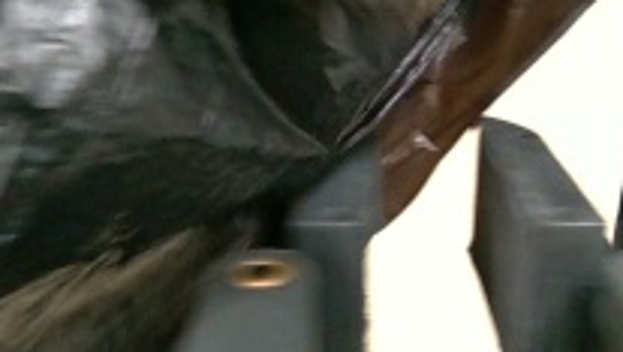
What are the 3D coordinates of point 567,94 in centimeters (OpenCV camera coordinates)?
(15.4, -4.9, 37.9)

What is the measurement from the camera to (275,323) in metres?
0.066

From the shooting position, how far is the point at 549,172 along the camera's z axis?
0.088m

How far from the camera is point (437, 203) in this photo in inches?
13.83

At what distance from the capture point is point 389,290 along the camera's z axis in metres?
0.331

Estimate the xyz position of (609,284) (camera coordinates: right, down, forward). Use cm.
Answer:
(3.3, 1.2, 7.0)

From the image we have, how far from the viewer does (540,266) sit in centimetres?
7.6

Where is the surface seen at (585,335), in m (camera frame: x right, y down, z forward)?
(0.033, 0.019, 0.077)

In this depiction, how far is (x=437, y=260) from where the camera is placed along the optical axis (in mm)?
335

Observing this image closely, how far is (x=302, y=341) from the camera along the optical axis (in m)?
0.063

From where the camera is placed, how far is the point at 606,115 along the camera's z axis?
0.369m

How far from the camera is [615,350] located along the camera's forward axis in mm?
67
